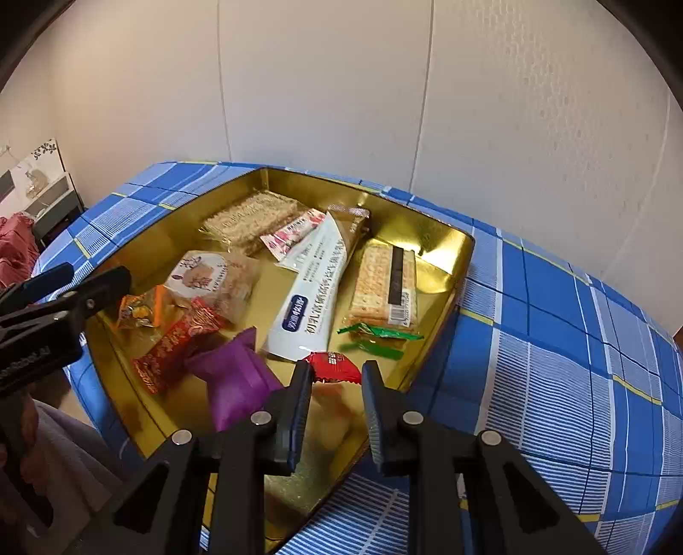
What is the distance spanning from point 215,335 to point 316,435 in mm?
111

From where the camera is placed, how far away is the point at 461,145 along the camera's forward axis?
0.297 metres

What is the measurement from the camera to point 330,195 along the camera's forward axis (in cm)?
28.3

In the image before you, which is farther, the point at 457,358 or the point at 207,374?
the point at 457,358

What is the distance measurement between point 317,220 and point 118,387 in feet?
0.870

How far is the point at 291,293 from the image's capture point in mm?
206

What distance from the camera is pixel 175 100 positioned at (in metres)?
0.411

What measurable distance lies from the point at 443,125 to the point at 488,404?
0.349 metres

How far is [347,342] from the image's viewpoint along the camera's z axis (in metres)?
0.197

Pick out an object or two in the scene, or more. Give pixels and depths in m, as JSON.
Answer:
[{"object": "red candy", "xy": [334, 366], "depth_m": 0.128}]

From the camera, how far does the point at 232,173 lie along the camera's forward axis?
1.377ft

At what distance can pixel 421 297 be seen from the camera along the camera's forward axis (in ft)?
0.748

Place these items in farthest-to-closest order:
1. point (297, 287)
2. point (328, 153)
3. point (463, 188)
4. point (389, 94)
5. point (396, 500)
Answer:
point (328, 153) → point (463, 188) → point (389, 94) → point (297, 287) → point (396, 500)

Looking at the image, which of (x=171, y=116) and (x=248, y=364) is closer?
(x=248, y=364)

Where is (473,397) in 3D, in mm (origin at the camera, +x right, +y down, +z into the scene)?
(101, 73, 165)

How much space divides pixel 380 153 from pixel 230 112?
32.3 centimetres

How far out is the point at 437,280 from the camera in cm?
24.1

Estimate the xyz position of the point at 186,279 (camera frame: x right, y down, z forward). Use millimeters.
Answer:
(-132, -17, 205)
